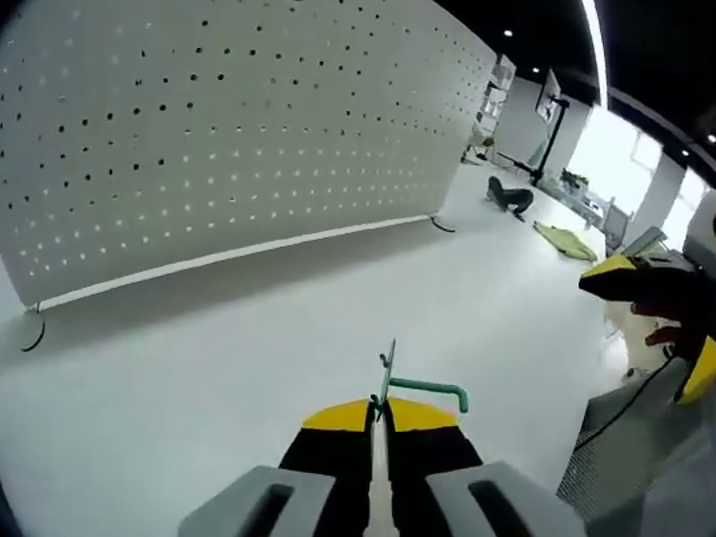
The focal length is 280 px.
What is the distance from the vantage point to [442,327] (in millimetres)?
309

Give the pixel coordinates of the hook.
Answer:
(432, 388)

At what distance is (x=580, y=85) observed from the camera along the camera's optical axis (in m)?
3.151

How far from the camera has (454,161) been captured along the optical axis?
49.3cm

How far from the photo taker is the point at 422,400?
22.4cm

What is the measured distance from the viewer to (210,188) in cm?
24.9

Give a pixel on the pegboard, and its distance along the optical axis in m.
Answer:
(219, 128), 0.217 m

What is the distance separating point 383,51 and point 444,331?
0.338 m

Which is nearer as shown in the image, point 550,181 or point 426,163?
point 426,163

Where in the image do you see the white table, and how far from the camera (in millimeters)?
(246, 328), 244 millimeters

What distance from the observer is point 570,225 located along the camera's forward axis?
3.319 ft

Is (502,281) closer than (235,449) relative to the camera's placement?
No

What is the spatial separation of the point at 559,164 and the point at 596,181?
83.9cm

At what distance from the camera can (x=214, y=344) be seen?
0.220 m

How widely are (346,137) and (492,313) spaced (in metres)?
0.299

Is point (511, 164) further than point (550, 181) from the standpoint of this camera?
No

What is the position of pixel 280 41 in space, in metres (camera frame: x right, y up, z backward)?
(-0.075, 0.210, -0.193)

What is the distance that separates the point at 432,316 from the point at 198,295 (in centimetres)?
26.2

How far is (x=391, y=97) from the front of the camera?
31.5 cm

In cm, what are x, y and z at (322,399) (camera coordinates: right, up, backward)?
(-3.0, -10.4, -20.7)
